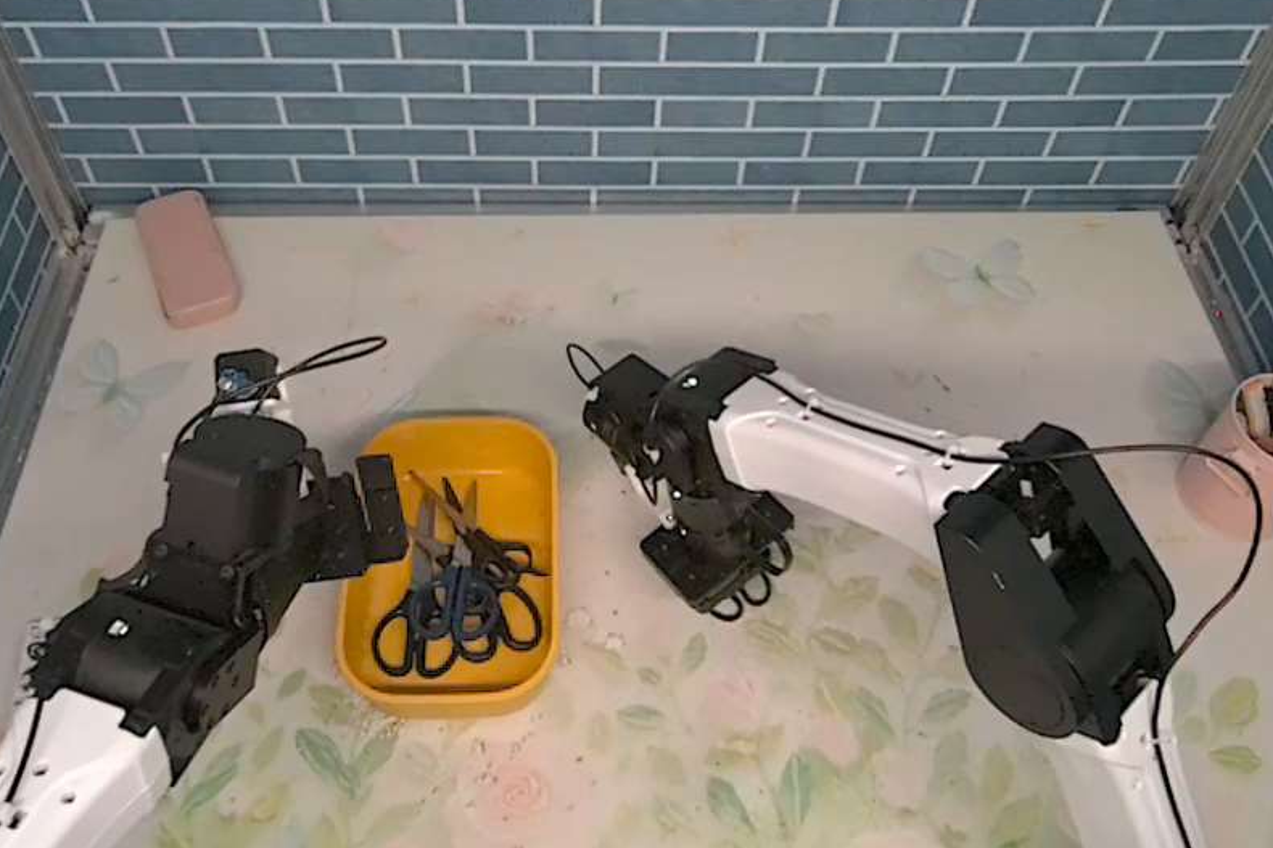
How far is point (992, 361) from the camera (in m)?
1.126
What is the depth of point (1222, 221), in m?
1.246
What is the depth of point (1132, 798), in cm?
59.7
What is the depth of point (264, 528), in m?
0.605
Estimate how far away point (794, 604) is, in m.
0.958
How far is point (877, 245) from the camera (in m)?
1.223
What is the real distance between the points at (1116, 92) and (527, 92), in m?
0.578
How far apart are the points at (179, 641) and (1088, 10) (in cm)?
94.8
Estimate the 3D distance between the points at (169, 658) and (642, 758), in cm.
44.3
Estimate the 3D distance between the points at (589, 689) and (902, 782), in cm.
23.9
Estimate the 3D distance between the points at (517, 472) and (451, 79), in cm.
39.1
